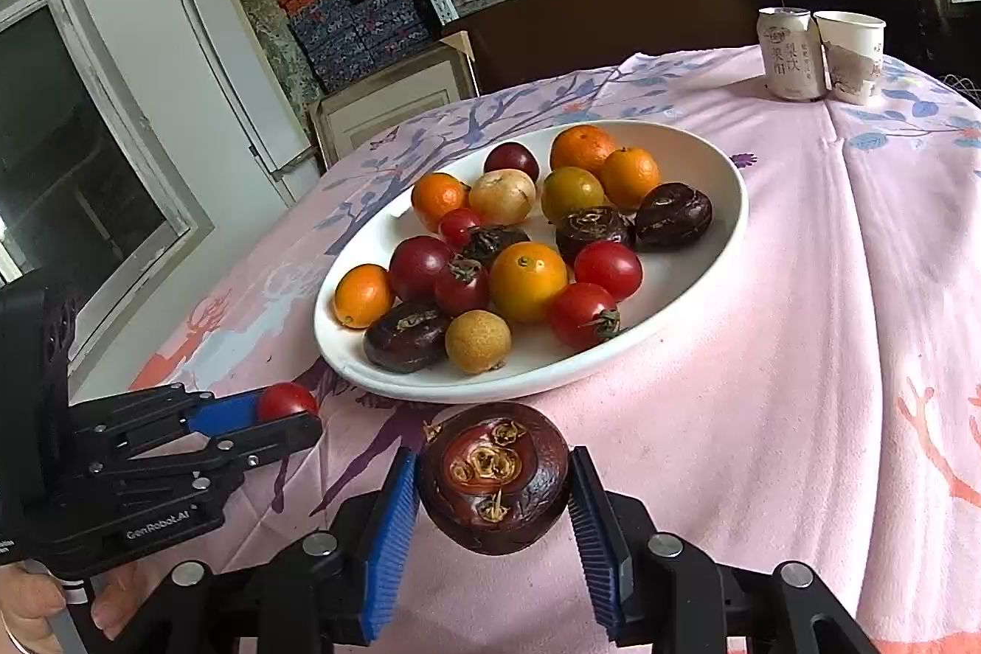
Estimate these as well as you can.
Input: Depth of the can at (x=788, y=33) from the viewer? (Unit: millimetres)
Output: 273 millimetres.
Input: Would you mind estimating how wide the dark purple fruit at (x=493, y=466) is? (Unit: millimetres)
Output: 38 millimetres.
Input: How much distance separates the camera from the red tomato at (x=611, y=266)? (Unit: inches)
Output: 7.6 inches.
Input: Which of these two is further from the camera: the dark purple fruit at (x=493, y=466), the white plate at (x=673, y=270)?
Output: The white plate.
